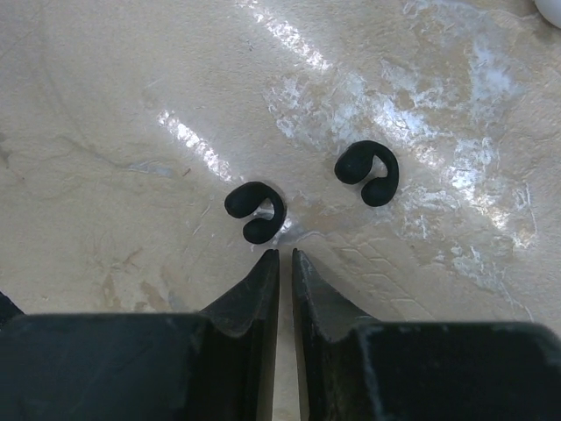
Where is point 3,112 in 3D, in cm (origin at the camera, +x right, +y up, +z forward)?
(-14.7, 5.3, 17.6)

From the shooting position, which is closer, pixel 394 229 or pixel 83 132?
pixel 394 229

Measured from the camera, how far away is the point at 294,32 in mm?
142

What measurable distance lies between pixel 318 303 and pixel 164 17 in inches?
5.64

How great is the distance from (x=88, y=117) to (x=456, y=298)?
19.0cm

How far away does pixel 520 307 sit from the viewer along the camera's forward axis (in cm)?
14.1

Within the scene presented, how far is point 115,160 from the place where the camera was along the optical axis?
168mm

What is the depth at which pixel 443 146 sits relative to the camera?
137 millimetres

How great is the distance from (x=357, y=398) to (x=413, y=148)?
0.118m

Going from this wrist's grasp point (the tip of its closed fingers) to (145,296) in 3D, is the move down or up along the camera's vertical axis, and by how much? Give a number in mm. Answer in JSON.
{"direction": "down", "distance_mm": 23}

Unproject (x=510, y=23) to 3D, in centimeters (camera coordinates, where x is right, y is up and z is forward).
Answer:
(8.3, 7.1, 12.6)

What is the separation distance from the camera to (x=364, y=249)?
15.0 centimetres

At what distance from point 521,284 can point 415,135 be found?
7.4 centimetres

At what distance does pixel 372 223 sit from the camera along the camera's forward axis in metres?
0.147

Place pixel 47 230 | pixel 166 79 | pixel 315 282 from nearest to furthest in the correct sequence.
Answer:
1. pixel 315 282
2. pixel 166 79
3. pixel 47 230

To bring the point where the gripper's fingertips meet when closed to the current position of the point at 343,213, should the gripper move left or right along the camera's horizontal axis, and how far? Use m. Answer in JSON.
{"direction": "right", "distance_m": 0.025}

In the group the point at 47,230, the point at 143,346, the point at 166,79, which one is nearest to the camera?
the point at 143,346

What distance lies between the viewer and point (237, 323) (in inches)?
2.82

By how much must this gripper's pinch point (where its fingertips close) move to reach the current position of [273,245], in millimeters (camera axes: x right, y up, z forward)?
(-5, 5, 9)

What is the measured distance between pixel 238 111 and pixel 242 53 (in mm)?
24

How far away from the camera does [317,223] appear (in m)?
0.152

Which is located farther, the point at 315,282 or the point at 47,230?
the point at 47,230

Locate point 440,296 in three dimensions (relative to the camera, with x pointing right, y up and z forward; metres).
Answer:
(0.065, -0.035, 0.146)

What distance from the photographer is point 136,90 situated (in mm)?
160

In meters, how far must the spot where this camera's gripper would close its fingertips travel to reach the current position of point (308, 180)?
0.035

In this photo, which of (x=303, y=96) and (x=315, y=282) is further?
(x=303, y=96)

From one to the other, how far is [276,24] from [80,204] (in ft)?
0.427
